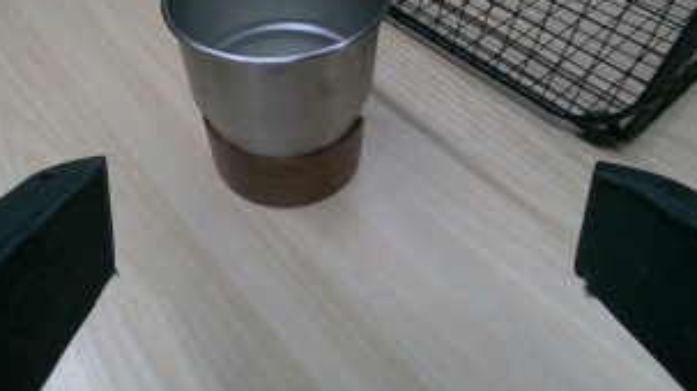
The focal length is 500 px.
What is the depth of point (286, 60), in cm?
14.8
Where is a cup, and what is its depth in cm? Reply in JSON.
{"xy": [274, 3], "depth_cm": 21.8}
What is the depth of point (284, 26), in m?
0.226
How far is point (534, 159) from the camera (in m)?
0.226
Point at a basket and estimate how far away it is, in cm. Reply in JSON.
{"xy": [539, 8], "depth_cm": 29.4}
